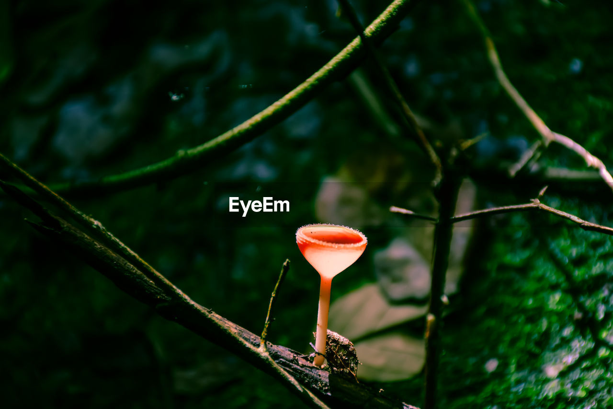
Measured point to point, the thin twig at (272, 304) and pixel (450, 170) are 7.3cm apart.
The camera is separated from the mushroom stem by 14.6cm.
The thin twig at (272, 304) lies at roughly 14.2cm from the camera.
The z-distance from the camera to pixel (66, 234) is 12.8cm.
